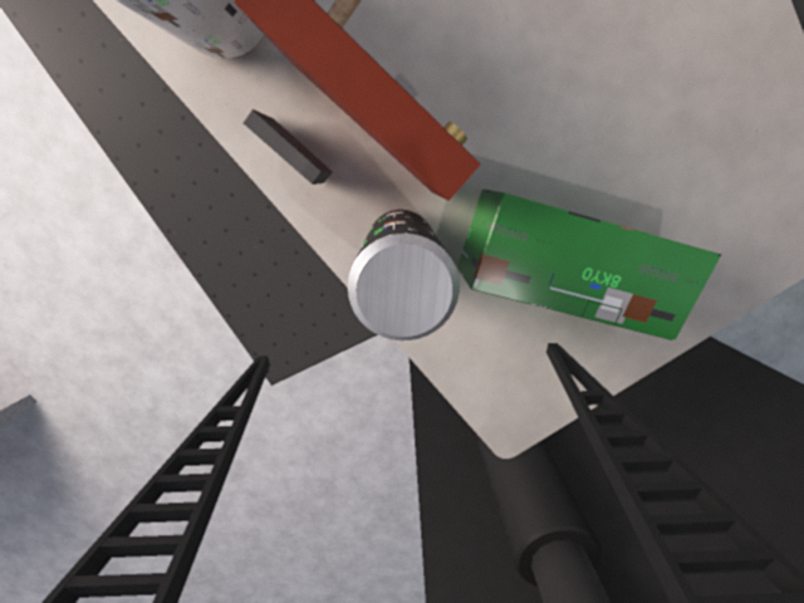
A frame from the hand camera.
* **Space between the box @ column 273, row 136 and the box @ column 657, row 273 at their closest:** 11.3 cm
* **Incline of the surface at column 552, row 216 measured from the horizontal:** 0°
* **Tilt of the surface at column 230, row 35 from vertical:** 0°
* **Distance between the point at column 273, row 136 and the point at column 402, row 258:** 13.4 cm
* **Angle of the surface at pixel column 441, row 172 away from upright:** 90°
